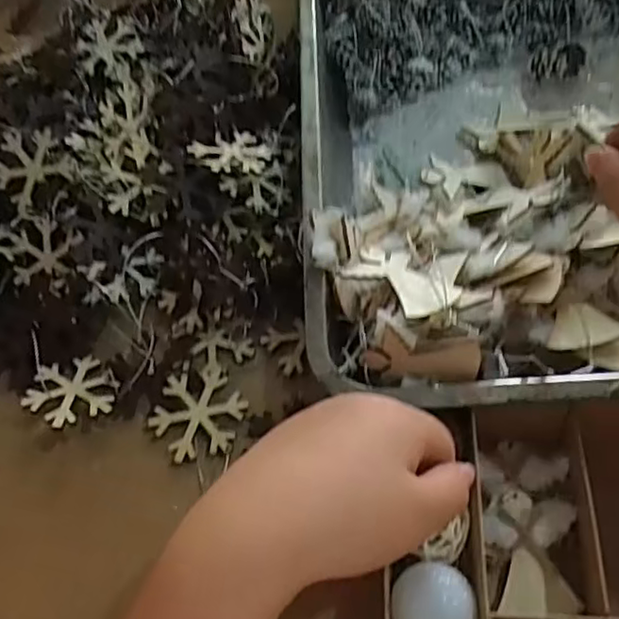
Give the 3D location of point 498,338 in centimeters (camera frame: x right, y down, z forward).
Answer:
(10.4, 1.6, 34.9)

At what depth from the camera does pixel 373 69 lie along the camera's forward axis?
0.482 meters

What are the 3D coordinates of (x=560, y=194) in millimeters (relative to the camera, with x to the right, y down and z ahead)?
(149, -68, 377)

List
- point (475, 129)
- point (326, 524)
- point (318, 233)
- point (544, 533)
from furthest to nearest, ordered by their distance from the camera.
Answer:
1. point (475, 129)
2. point (318, 233)
3. point (544, 533)
4. point (326, 524)

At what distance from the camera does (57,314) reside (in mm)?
405

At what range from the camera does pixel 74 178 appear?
0.416m

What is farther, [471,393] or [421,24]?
[421,24]

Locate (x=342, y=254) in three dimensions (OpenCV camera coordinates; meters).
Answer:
(0.020, -0.032, 0.372)

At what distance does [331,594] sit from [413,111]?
354mm

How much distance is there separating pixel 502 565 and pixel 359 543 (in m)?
0.117

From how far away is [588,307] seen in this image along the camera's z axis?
1.165ft

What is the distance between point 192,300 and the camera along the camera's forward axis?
403 mm

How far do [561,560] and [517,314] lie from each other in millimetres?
128

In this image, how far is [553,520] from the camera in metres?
0.317

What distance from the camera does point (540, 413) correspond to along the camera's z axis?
34.8 cm

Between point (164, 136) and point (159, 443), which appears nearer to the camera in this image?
point (159, 443)

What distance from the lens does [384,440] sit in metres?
0.249

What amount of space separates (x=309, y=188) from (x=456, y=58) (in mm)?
195

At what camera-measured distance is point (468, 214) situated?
0.412 meters

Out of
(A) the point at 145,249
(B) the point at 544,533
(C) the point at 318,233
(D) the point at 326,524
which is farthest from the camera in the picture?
(A) the point at 145,249

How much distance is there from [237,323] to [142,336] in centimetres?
6.0

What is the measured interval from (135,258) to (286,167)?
0.414ft

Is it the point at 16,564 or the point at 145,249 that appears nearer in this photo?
the point at 16,564
